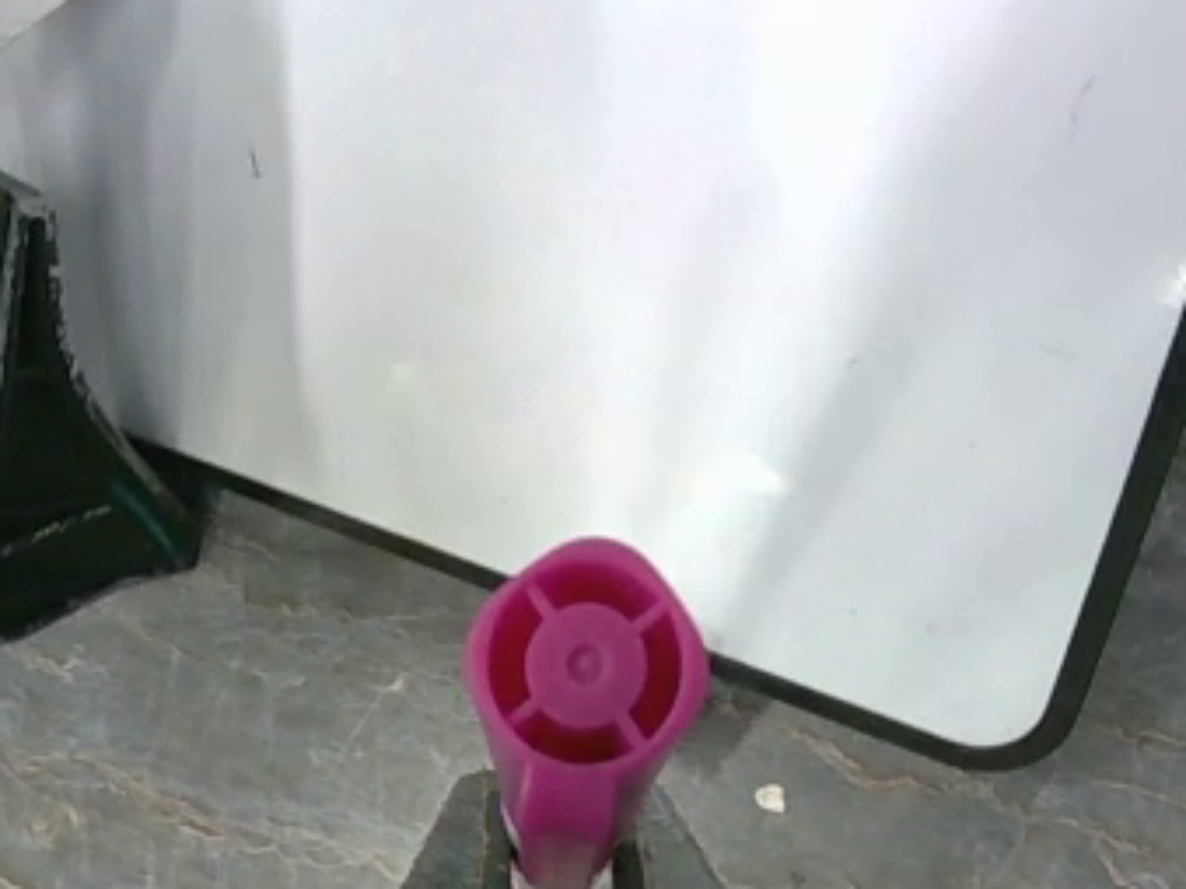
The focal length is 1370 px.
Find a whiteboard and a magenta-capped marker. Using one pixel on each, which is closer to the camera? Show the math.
Whiteboard: pixel (718, 187), depth ≈ 24.2 cm
Magenta-capped marker: pixel (586, 659), depth ≈ 7.6 cm
Comparison: 7.6 < 24.2
Closer to the camera: magenta-capped marker
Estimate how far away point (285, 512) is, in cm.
36.3
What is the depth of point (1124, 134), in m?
0.205
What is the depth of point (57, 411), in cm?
28.3
